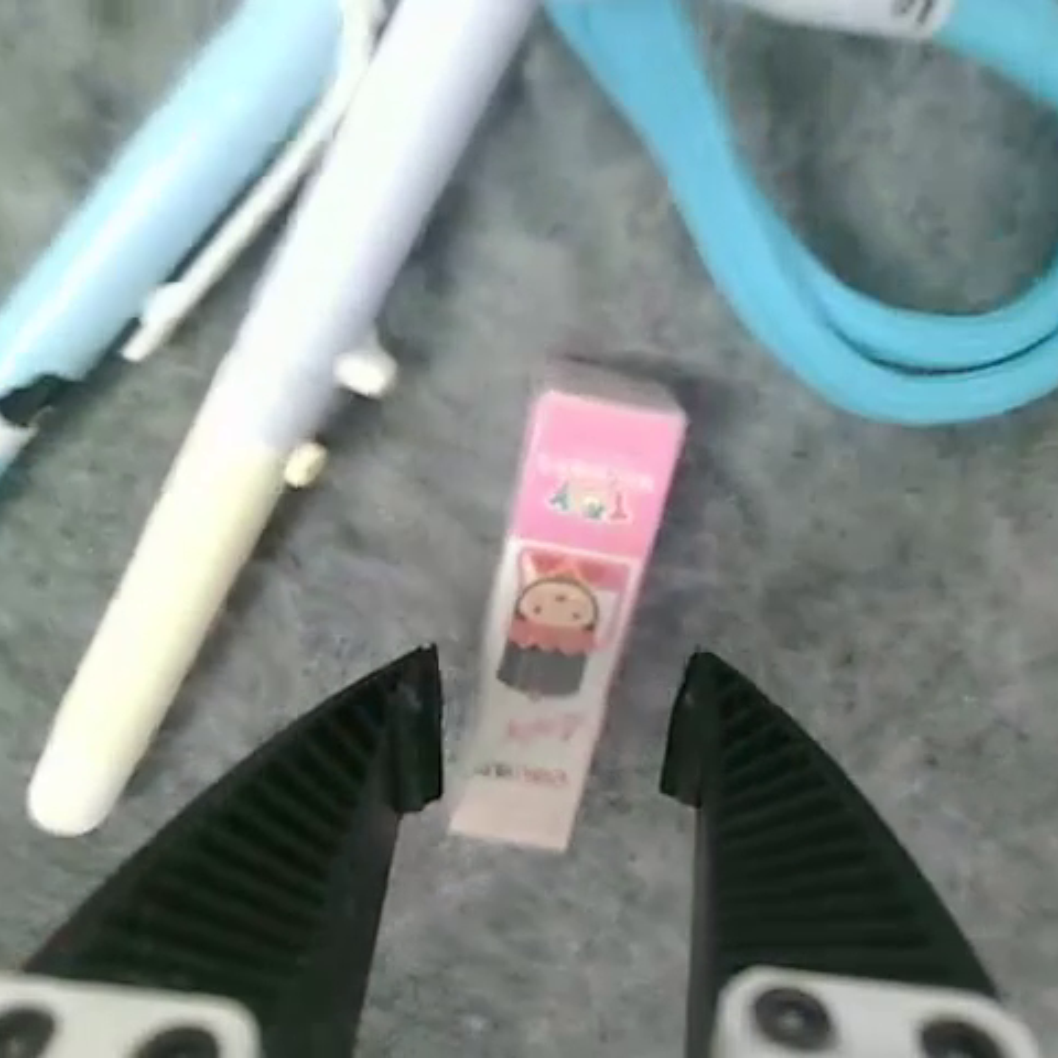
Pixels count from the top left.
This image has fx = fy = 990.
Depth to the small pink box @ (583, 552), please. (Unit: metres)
0.114 m

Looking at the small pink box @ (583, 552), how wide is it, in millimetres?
17 mm

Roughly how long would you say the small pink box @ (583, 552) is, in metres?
0.061 m

